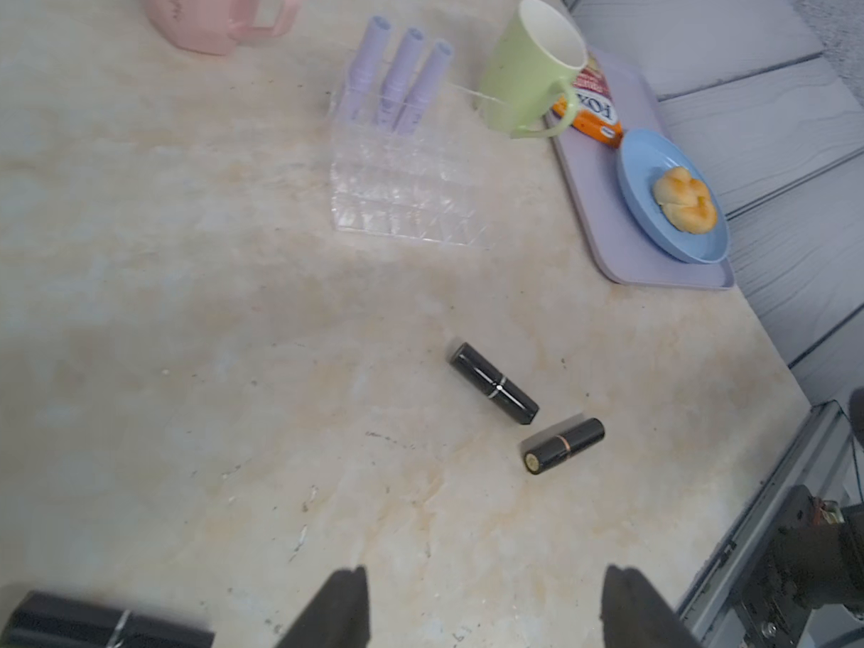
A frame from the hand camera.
### How far apart sideways are the gripper tips and the green mug, and in what direction? Report lengths in meters.
right 0.063

### How far in the gripper's pointing direction does the green mug lie beyond the fingertips? Report lengths in meters. Number only.
0.432

